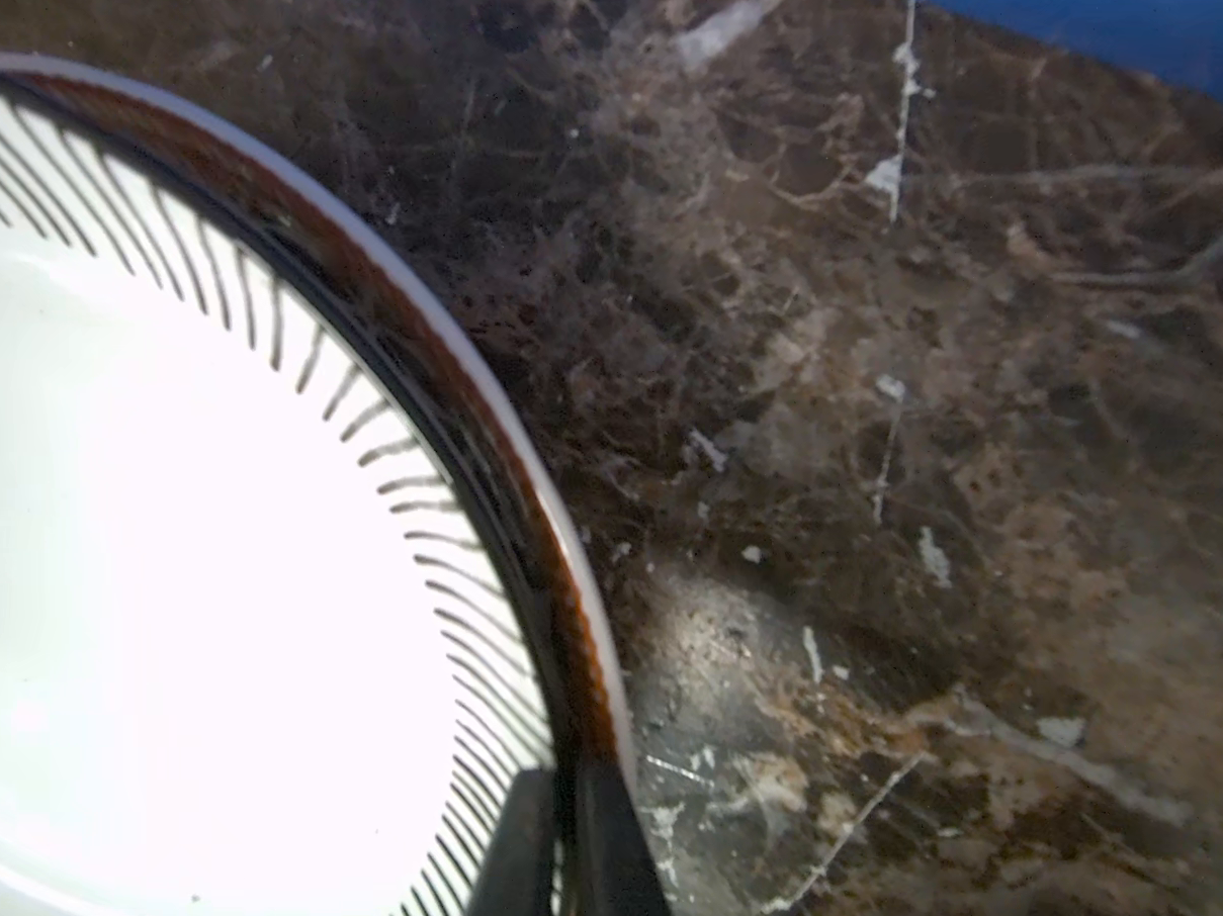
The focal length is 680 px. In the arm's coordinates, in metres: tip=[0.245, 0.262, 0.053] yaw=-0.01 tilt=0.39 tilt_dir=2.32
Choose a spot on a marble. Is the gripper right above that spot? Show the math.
Marble: at (1023, 383)
Going straight down, the gripper lands at: (618, 641)
Error right in the picture ≈ 0.064 m
Error up in the picture ≈ 0.052 m
Picture right, in the arm's axes = (cos(yaw), sin(yaw)) = (cos(-0.01), sin(-0.01)) = (1.000, -0.010)
Picture up, in the arm's axes = (-sin(yaw), cos(yaw)) = (0.010, 1.000)
Move = error right × picture right + error up × picture up = 0.064 × (1.000, -0.010) + 0.052 × (0.010, 1.000) = (0.065, 0.051) m
New position = tip + move = (0.245, 0.262) + (0.065, 0.051) = (0.310, 0.313) m
Distance to move = √(0.065² + 0.051²) = 0.083 m
Lined up (within 0.02 m)? 0.083 ≥ 0.02, so no
